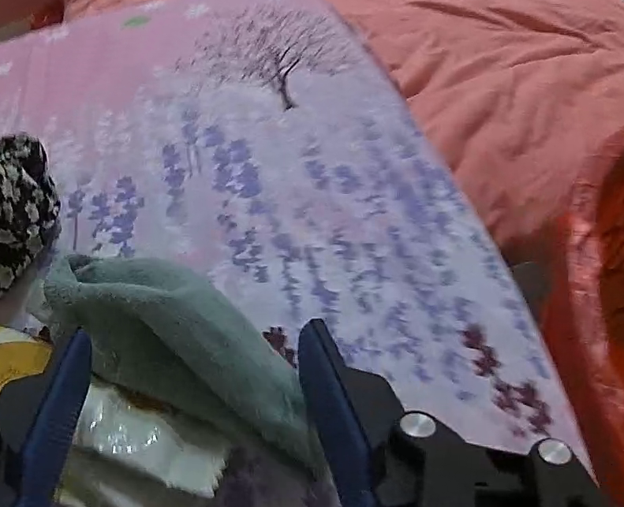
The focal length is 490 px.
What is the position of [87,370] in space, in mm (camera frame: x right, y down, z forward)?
(-54, 30, 108)

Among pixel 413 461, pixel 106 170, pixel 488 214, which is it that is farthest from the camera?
pixel 488 214

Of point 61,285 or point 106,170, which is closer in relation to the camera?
point 61,285

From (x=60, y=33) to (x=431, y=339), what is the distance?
352 millimetres

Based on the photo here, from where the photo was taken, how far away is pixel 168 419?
0.396 ft

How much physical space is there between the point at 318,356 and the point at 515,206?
506mm

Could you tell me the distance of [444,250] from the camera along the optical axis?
18.4 centimetres

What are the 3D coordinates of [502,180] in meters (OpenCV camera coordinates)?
(0.238, -0.084, 0.567)

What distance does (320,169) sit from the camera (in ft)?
0.693

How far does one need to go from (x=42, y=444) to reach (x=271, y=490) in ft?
0.249

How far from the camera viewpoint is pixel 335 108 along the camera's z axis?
24.0cm

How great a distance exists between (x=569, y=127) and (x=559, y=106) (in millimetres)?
50

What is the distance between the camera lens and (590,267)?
7.35 inches

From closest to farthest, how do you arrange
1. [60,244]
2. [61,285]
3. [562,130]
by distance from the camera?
[61,285]
[60,244]
[562,130]

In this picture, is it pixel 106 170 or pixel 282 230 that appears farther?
pixel 106 170

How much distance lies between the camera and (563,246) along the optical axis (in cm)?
20.1

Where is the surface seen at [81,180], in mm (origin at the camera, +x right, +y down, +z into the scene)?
(-109, -34, 211)

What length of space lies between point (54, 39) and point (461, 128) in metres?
0.501

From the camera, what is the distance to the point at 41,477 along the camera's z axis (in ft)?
0.232

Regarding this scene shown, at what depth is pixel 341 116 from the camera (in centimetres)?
23.6

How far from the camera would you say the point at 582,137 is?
605mm

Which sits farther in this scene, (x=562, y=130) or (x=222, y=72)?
(x=562, y=130)
